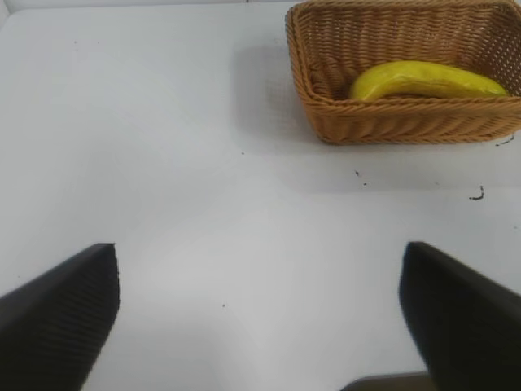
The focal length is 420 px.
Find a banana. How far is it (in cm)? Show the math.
Location: (428, 81)
Edges: (354, 82), (487, 77)
Apparent span = √((487 − 354)² + (82 − 77)²) = 133 px
Real span ≈ 15.2 cm
Distance = focal length × real span ÷ apparent span = 420 × 15.2 ÷ 133 = 48.0 cm
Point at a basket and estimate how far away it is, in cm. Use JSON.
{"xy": [390, 127], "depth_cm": 44.3}
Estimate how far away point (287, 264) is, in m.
0.390
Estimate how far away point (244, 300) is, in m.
0.367
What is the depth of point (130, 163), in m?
0.462
